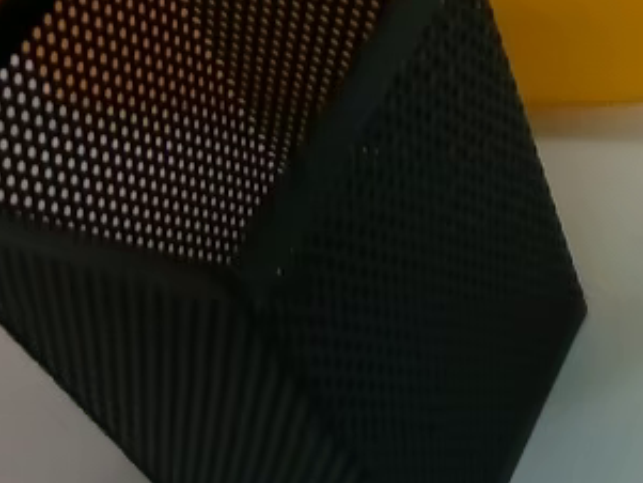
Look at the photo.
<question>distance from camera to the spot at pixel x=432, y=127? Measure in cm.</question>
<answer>19.8 cm.</answer>
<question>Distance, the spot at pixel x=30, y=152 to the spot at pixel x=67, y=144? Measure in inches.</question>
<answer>0.3 in.</answer>
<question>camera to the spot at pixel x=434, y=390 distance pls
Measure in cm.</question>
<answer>21.9 cm.</answer>
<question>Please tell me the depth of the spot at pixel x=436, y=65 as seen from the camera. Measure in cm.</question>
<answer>19.5 cm.</answer>
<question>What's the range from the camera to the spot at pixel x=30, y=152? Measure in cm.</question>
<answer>22.7 cm.</answer>
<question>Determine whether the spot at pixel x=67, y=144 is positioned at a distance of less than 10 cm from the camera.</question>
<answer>No.</answer>
